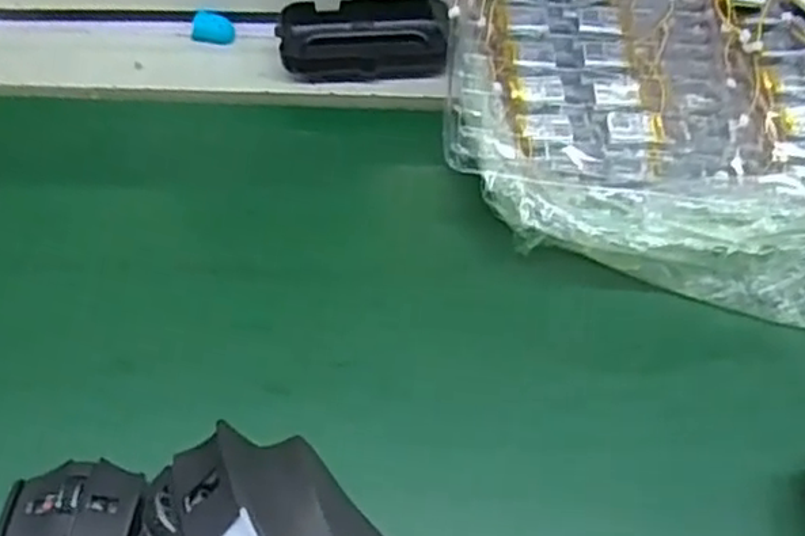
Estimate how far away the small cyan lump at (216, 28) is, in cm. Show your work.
Edge pixels: (191, 28), (235, 28)
Real span ≈ 2.9 cm
Apparent span = 235 − 191 = 44 px
Focal length ≈ 830 px
Depth = focal length × real span ÷ apparent span = 830 × 2.9 ÷ 44 = 54.7 cm
